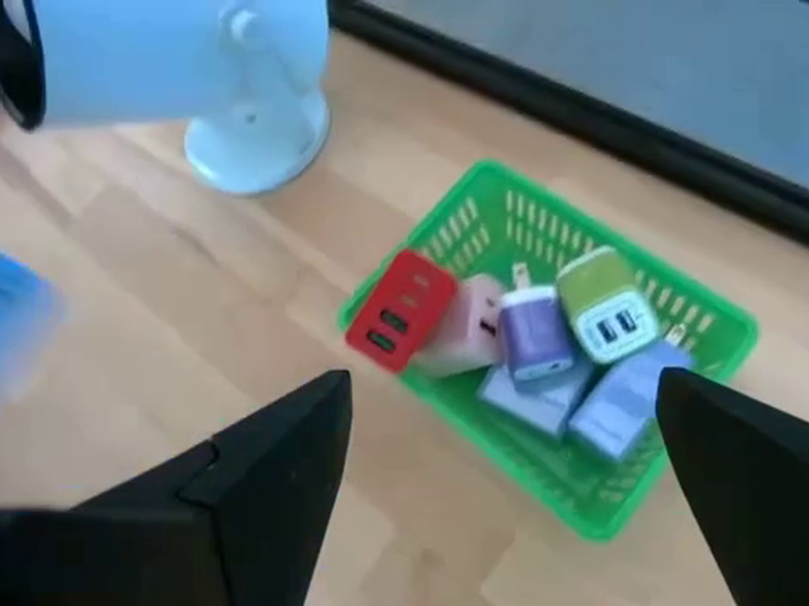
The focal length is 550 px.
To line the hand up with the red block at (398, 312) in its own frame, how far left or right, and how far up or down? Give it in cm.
3.5 cm to the left, 2.6 cm down
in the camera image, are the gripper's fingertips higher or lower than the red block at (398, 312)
lower
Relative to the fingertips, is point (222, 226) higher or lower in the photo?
higher
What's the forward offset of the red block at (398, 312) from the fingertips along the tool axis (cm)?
11.0 cm
